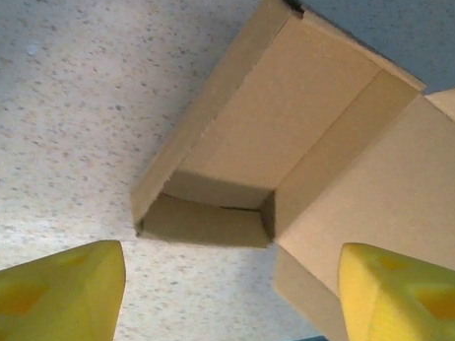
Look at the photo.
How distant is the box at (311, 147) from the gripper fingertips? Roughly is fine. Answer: 27 centimeters
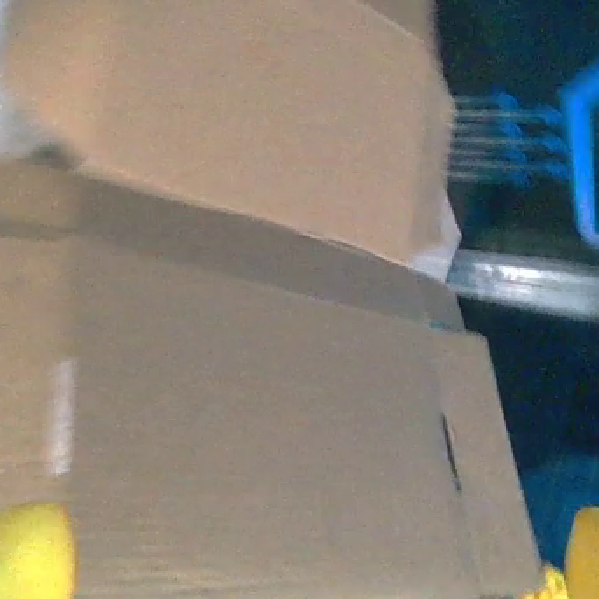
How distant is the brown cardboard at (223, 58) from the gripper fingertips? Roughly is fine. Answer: 28 centimeters
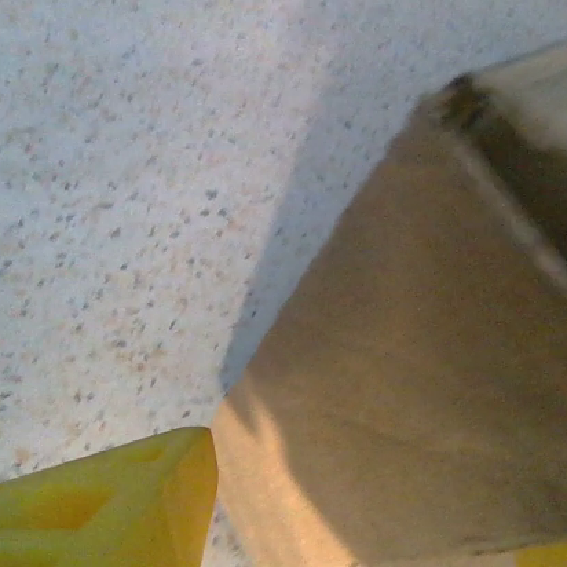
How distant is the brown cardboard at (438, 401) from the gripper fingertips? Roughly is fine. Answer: 4 centimeters
